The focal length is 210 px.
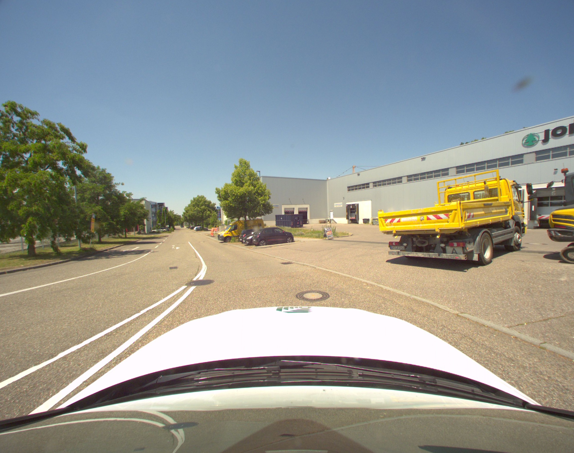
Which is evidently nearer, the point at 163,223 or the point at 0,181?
the point at 0,181

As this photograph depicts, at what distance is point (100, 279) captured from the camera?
22.8 feet

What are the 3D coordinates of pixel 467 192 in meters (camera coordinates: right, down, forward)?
(7.13, -1.32, 8.68)

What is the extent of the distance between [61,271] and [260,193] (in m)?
17.0

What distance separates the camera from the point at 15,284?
6612 mm

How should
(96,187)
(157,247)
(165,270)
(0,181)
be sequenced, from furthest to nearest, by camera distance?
1. (96,187)
2. (157,247)
3. (0,181)
4. (165,270)

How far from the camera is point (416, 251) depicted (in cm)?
770

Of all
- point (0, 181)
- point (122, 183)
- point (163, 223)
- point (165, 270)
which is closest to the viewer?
point (165, 270)

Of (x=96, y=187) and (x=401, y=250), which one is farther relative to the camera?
(x=96, y=187)

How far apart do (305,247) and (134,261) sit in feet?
32.6

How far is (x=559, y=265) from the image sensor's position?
5.59 metres

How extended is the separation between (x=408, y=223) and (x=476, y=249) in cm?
186

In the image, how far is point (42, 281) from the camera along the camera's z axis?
22.8ft

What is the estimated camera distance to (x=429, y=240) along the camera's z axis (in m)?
6.72

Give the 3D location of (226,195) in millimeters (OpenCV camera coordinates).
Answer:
(-6885, -3174, 23017)

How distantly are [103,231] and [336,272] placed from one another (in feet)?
91.9

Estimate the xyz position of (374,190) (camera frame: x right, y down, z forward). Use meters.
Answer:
(16.87, -6.80, 43.22)

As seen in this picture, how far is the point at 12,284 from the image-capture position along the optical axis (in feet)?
21.8

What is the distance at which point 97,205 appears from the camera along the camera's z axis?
77.8 feet

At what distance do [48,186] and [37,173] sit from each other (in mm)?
1308

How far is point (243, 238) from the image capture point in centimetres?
2054

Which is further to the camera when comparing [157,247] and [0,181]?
[157,247]

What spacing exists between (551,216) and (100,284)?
13.5m
